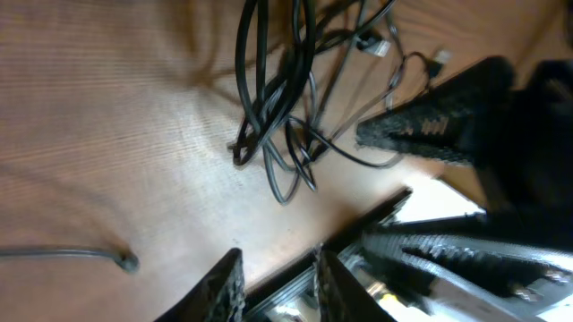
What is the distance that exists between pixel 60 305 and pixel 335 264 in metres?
0.17

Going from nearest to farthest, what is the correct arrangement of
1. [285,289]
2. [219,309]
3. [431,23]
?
[219,309] < [431,23] < [285,289]

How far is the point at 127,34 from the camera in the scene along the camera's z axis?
110 millimetres

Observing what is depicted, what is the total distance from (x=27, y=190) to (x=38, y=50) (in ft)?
0.19

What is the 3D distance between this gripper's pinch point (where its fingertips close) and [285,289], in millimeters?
327

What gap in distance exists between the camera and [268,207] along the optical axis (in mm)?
262

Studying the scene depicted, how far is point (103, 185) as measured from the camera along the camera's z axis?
139 millimetres

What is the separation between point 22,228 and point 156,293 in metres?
0.12

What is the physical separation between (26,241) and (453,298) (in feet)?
1.53

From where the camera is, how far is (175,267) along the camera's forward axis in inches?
8.69

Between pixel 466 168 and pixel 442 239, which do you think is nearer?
pixel 442 239

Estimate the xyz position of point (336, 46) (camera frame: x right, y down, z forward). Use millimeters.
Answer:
(33, -78, 196)

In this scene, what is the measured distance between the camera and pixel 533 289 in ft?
0.39

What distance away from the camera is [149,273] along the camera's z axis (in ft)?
0.66

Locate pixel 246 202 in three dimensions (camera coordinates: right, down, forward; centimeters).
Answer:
(-3.2, 3.3, 23.5)

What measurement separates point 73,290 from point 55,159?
0.301 ft

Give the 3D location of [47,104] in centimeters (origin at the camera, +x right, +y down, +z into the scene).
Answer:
(-8.8, -2.1, 10.6)

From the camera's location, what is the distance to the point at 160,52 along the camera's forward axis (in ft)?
0.40

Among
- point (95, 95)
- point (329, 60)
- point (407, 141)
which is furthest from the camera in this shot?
point (329, 60)

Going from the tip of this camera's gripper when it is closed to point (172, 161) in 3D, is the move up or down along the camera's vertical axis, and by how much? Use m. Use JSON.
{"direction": "up", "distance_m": 0.034}

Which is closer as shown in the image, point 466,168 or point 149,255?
point 149,255

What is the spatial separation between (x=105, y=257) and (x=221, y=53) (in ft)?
0.44

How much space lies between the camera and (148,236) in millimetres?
180

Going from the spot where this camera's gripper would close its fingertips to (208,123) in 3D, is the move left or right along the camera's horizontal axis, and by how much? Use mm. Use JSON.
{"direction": "left", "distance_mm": 43}

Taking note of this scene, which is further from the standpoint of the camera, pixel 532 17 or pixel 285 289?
pixel 532 17

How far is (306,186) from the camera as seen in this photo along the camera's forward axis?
29.2 cm

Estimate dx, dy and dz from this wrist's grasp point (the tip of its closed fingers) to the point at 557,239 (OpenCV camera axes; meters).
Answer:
(0.092, -0.007, 0.002)
